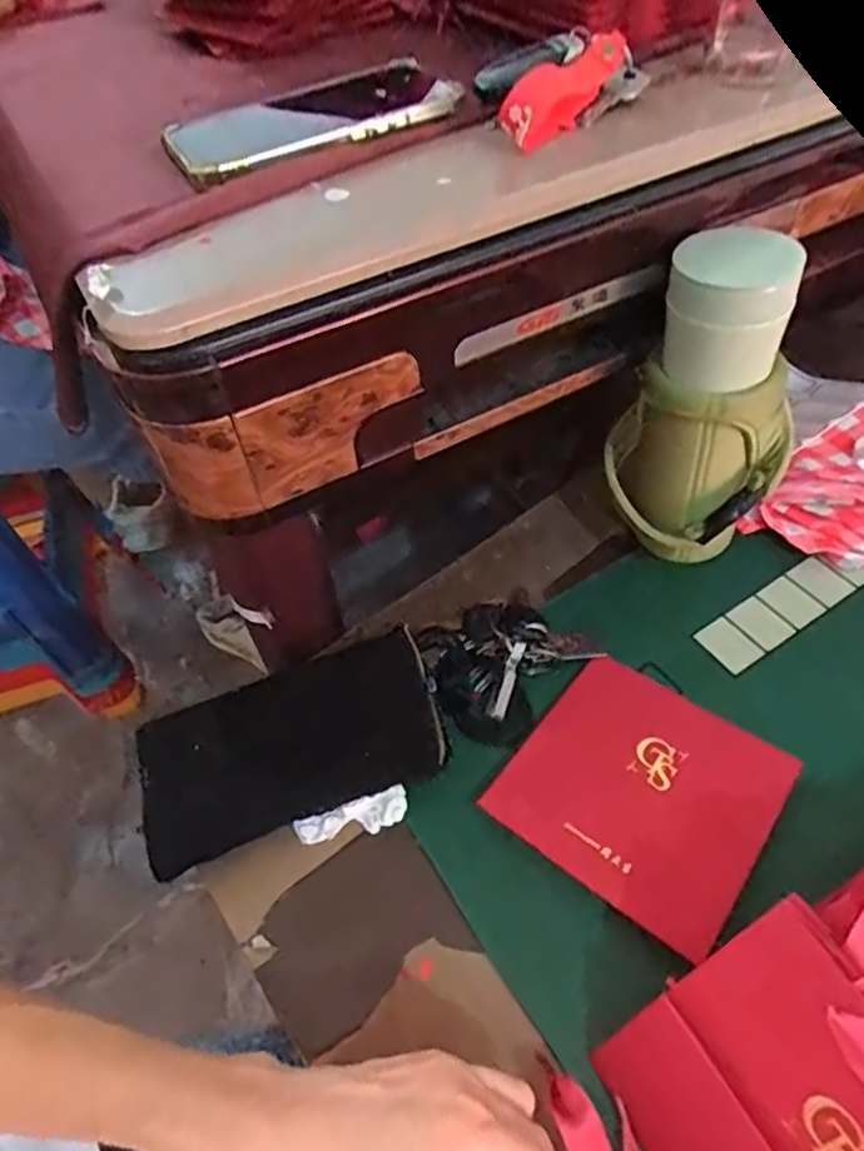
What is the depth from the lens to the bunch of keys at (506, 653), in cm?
47.6
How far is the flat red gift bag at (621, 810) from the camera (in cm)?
42.6
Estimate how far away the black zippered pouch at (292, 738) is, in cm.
45.5
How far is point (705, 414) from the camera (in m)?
0.431
